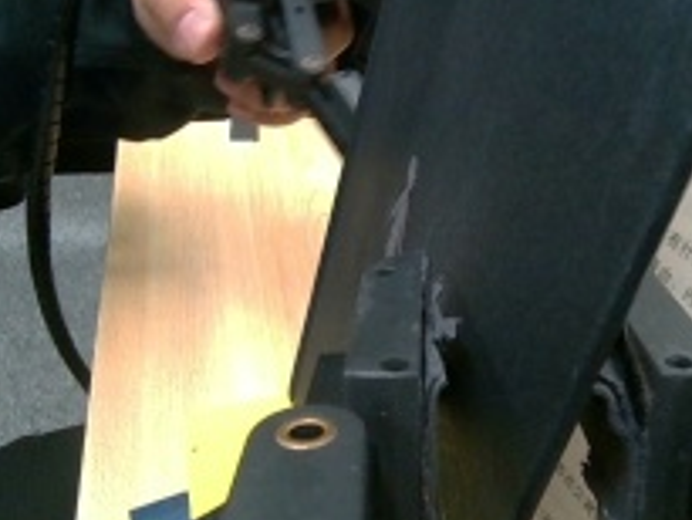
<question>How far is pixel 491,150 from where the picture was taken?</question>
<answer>It's 9.1cm away.</answer>
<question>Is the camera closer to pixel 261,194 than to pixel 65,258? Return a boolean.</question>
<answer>True</answer>
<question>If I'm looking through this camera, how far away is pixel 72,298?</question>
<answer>Around 145.8cm.</answer>
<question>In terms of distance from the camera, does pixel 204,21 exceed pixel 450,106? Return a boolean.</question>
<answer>True</answer>
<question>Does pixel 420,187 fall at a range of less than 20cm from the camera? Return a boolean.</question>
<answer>True</answer>
